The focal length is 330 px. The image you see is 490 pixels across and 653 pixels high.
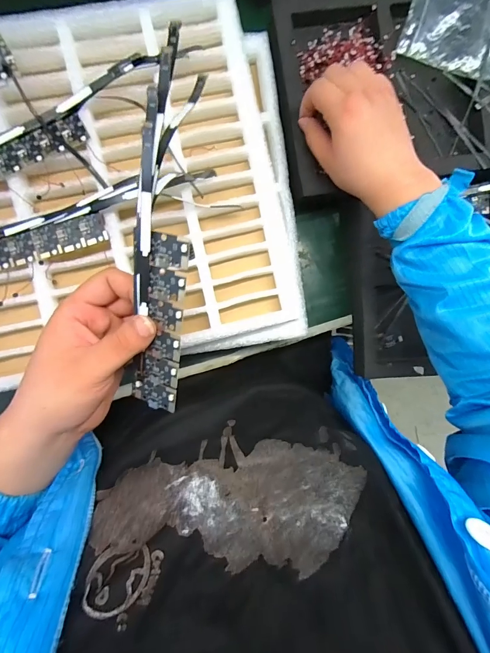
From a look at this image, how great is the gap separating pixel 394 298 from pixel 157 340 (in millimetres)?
323

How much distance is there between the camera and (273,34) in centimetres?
36.5

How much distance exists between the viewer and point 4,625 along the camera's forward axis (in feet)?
0.491

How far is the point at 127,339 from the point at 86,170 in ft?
0.679

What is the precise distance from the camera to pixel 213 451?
0.897 feet

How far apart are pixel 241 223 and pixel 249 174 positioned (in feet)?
0.168

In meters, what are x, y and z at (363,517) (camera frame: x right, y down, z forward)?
(0.075, 0.122, 0.207)

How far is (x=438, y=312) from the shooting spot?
306 millimetres

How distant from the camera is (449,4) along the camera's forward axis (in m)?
0.377

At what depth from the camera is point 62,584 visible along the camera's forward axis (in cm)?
17.0

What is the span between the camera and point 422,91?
402mm

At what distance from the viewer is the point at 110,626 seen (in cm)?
16.2

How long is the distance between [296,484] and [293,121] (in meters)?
0.369

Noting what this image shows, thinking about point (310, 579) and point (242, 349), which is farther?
point (242, 349)

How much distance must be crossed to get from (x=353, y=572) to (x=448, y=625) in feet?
0.147

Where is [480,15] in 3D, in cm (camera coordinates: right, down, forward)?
(27.5, -36.4, 38.1)

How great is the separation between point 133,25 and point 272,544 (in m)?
0.463

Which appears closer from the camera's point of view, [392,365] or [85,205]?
[85,205]

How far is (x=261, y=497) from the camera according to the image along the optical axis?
0.228 meters

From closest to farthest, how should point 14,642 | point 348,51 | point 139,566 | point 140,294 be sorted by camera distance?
point 14,642 < point 139,566 < point 140,294 < point 348,51

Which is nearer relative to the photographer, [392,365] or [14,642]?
[14,642]

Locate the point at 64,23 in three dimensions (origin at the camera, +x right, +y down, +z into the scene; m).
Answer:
(-0.174, -0.292, 0.314)

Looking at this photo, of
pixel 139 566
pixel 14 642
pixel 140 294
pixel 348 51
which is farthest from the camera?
pixel 348 51
